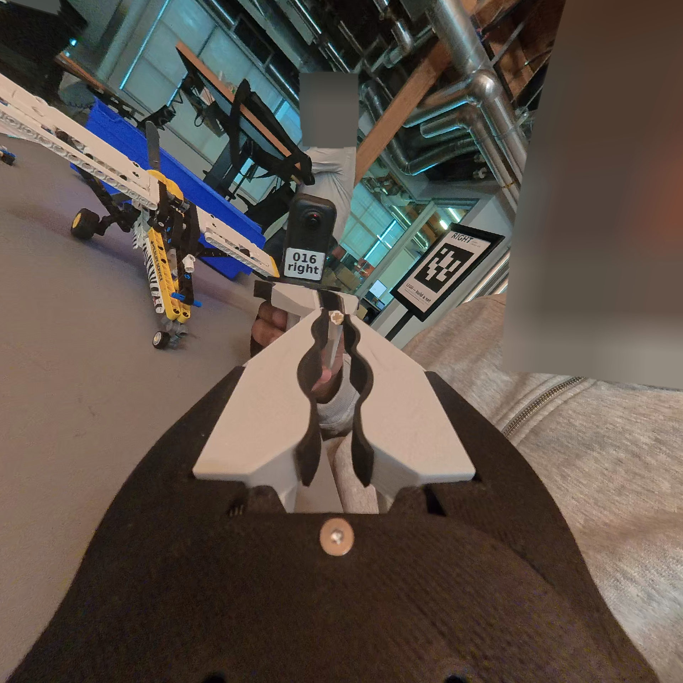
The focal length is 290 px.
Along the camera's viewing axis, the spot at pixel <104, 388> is 0.177 metres out.
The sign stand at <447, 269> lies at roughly 0.870 metres from the camera.
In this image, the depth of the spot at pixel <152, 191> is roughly 0.269 metres.
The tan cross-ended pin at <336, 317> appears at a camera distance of 0.141 metres.
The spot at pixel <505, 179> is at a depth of 2.635 metres.
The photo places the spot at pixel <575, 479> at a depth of 0.194 metres.
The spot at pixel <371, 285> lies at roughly 4.290 metres from the camera.
